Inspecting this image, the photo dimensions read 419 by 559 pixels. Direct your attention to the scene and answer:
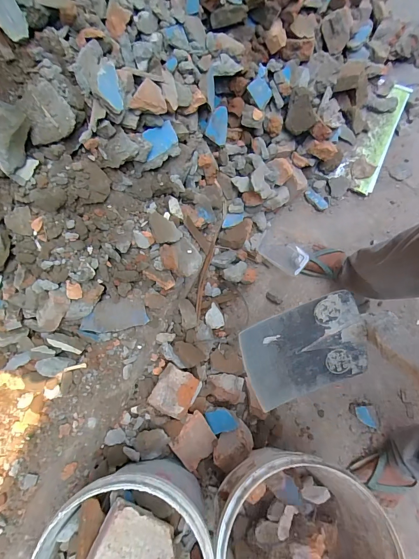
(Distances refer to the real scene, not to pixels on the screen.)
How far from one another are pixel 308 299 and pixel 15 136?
0.879 metres

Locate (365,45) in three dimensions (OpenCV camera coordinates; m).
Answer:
(0.609, -0.915, 1.235)

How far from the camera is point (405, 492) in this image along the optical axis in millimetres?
809

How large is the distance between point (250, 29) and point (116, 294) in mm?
828

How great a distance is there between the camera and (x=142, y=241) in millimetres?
813

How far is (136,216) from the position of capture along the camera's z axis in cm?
78.7

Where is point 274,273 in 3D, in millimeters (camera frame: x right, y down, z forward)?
(218, -19, 1057)

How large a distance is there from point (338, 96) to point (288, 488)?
4.106ft

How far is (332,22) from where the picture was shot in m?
1.056

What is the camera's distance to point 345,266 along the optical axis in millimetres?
962

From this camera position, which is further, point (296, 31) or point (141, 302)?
point (296, 31)

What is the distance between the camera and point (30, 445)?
0.775 metres

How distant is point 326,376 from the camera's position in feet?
1.906

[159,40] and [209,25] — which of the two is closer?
[159,40]

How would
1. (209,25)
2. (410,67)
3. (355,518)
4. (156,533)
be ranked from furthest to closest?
(410,67) → (209,25) → (355,518) → (156,533)

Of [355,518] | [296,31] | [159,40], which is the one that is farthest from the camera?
[296,31]

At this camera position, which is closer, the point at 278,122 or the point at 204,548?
the point at 204,548

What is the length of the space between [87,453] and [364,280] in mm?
845

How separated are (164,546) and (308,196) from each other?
107.6cm

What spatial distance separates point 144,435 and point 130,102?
2.470 ft

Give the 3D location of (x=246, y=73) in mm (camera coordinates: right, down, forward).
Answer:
(106, -591, 907)

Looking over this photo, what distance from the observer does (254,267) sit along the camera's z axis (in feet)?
3.468

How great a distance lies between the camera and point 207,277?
101.9 centimetres
